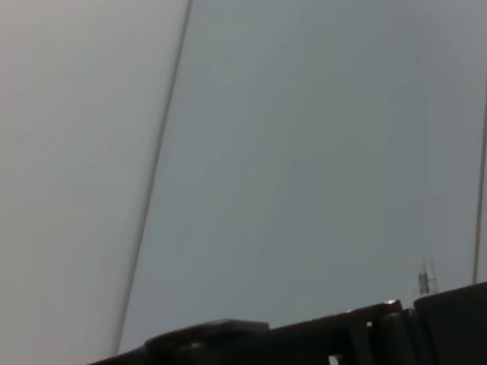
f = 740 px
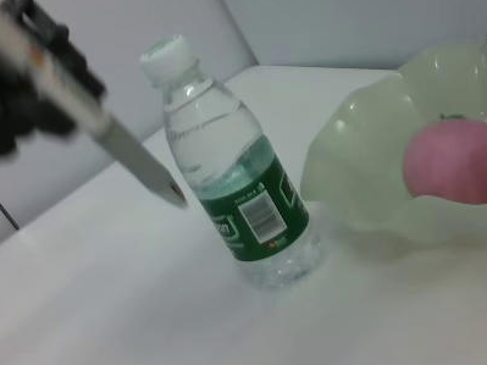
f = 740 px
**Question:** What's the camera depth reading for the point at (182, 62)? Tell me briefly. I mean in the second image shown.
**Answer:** Roughly 437 mm.

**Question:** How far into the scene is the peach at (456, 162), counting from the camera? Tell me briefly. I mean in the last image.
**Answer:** Roughly 429 mm.

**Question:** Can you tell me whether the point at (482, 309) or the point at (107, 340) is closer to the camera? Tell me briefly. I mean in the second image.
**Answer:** Should be the point at (482, 309).

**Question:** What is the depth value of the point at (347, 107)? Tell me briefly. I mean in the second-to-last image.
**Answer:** It's roughly 665 mm from the lens.

